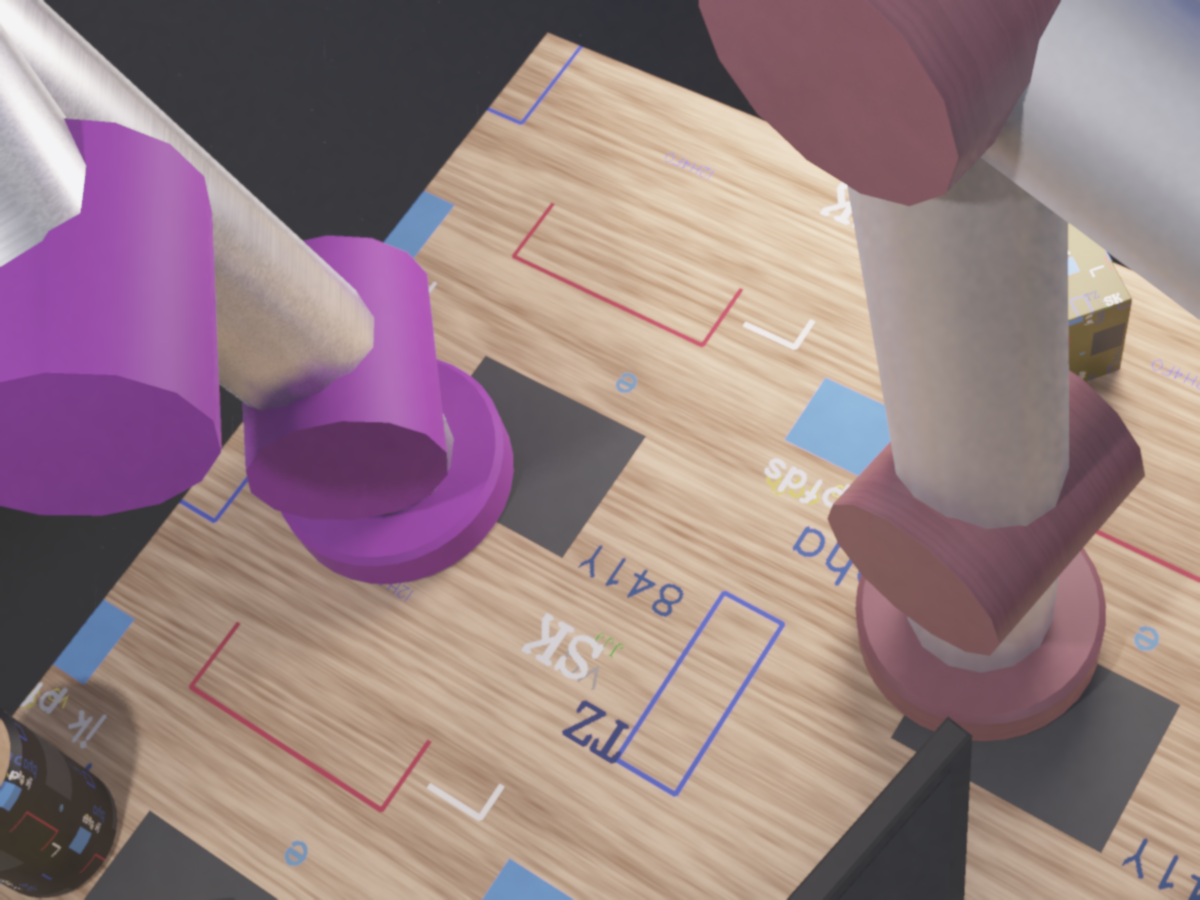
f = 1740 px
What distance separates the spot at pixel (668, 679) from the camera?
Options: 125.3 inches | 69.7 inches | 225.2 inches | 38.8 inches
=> 38.8 inches
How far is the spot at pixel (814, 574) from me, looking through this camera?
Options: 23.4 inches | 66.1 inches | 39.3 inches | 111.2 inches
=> 39.3 inches
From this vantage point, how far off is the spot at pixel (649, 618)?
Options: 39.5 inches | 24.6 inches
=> 39.5 inches
